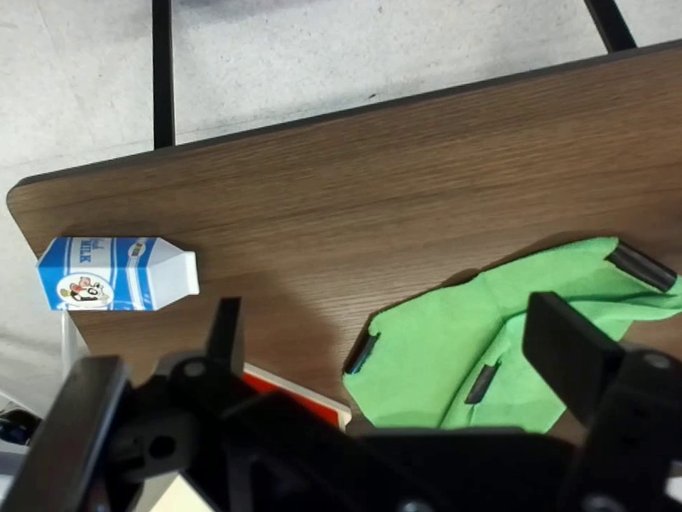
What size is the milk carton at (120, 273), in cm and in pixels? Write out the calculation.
True span ≈ 11.0 cm
Edge pixels: (39, 273), (196, 274)
Span in pixels = √((196 - 39)² + (274 - 273)²) = 157 px
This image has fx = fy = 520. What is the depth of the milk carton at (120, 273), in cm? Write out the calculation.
Depth = focal length × true span / span in pixels = 520 × 11.0 / 157 = 36.4 cm
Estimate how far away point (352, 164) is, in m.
0.36
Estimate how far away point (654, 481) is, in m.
0.07
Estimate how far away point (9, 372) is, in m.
1.54
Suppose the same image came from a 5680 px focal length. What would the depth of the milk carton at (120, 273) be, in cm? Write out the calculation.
Depth = focal length × true span / span in pixels = 5680 × 11.0 / 157 = 398.0 cm
